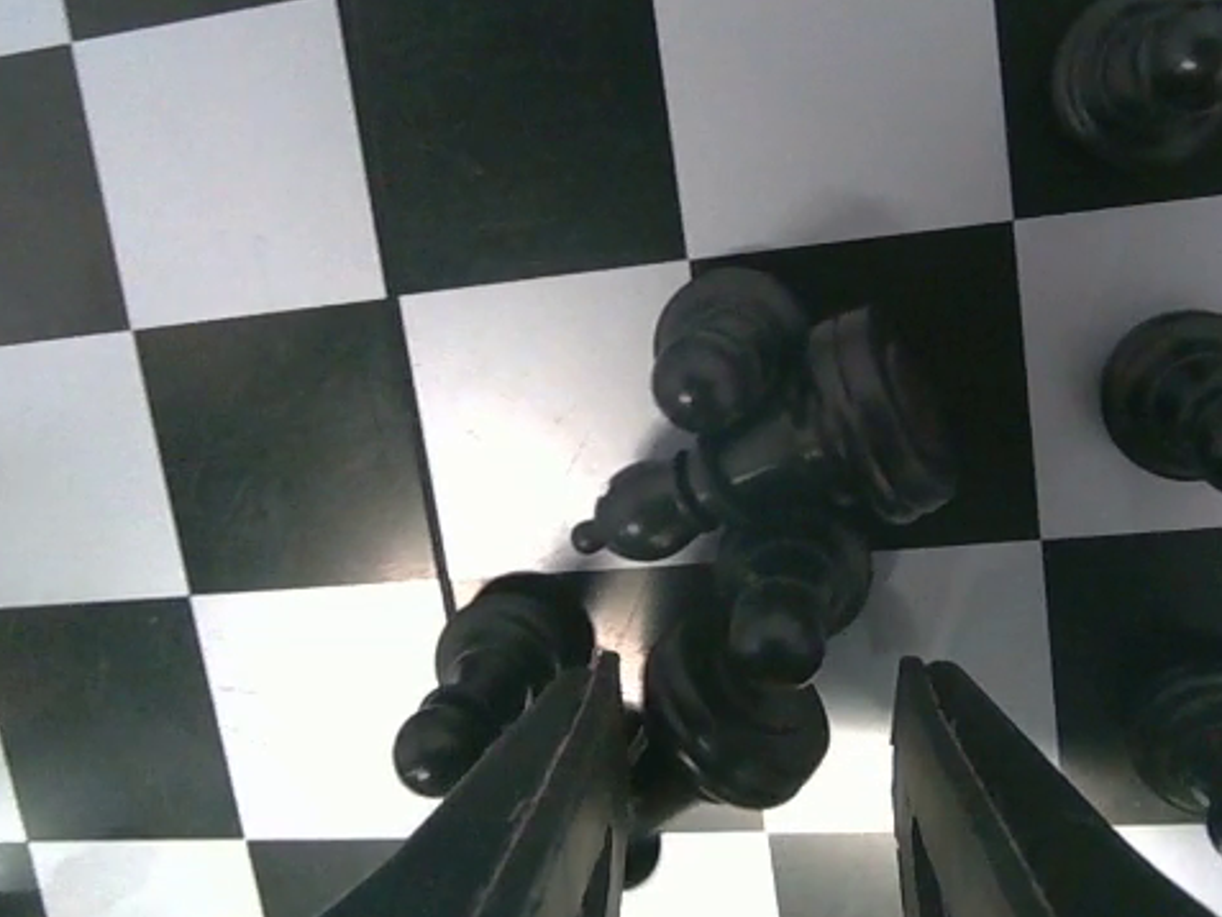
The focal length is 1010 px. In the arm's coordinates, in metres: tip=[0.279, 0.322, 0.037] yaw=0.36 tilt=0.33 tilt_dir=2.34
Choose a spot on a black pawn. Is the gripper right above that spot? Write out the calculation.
Black pawn: at (1192, 390)
Spot straight below the gripper: (759, 718)
Gap right in the picture ≈ 0.037 m
Gap up in the picture ≈ 0.033 m
Picture right, in the arm's axes = (cos(yaw), sin(yaw)) = (cos(0.36), sin(0.36)) = (0.936, 0.352)
Picture up, in the arm's axes = (-sin(yaw), cos(yaw)) = (-0.352, 0.936)
Move = gap right × picture right + gap up × picture up = 0.037 × (0.936, 0.352) + 0.033 × (-0.352, 0.936) = (0.023, 0.044) m
Target = tip + move = (0.279, 0.322) + (0.023, 0.044) = (0.302, 0.366) m
Distance to move = √(0.023² + 0.044²) = 0.050 m
Lined up (within 0.02 m)? 0.050 ≥ 0.02, so no
